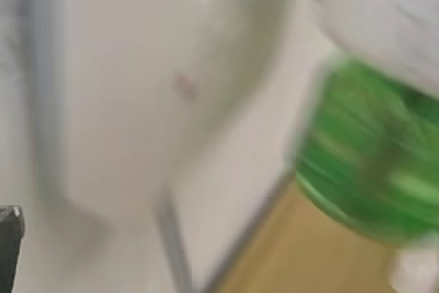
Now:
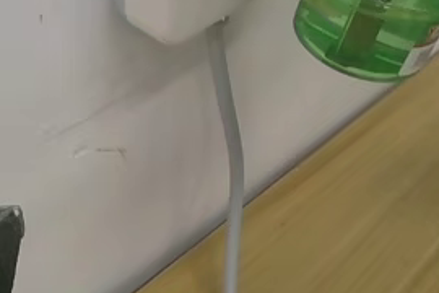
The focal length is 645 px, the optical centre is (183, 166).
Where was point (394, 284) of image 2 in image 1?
out of view
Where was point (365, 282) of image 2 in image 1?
out of view
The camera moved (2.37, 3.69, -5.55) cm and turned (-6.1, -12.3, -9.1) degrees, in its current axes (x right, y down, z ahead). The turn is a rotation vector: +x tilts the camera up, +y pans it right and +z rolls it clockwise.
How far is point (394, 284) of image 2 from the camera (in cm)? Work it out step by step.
Same point in image 1: out of view, so can't triangulate
Depth by eye: about 36.1 cm
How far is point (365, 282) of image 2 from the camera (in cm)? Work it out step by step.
Same point in image 1: out of view, so can't triangulate
Depth by eye: about 36.0 cm
